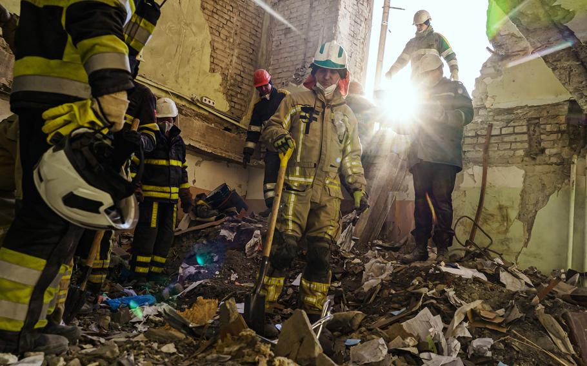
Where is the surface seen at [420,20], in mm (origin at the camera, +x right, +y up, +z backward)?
(1898, 2426, -5801)

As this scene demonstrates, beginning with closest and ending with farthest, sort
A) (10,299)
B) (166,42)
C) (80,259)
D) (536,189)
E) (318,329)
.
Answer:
1. (10,299)
2. (318,329)
3. (80,259)
4. (536,189)
5. (166,42)

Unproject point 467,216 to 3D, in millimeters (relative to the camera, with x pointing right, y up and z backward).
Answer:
(2279, -442, -5086)

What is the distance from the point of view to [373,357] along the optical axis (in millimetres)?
2318

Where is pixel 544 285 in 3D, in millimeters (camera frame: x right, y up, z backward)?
(2451, -1004, -3799)

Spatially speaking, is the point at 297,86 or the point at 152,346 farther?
the point at 297,86

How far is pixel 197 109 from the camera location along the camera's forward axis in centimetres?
754

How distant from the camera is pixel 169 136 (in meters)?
4.17

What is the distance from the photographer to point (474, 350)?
263cm

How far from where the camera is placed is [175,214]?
430 cm

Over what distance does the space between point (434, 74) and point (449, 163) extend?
1.13 m

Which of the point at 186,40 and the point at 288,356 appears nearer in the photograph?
the point at 288,356

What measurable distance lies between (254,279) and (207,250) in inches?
42.9

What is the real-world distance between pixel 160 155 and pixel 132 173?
1.79 feet

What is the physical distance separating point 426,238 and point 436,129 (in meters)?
1.26

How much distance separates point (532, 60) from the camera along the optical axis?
5207mm

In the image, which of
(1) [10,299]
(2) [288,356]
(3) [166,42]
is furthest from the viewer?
(3) [166,42]

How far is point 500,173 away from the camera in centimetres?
522

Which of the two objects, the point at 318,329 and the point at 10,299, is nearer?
the point at 10,299

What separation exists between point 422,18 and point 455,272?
3.97 m

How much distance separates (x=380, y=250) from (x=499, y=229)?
156 cm

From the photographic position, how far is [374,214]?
18.6 feet

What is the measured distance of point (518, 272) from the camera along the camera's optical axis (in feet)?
13.1
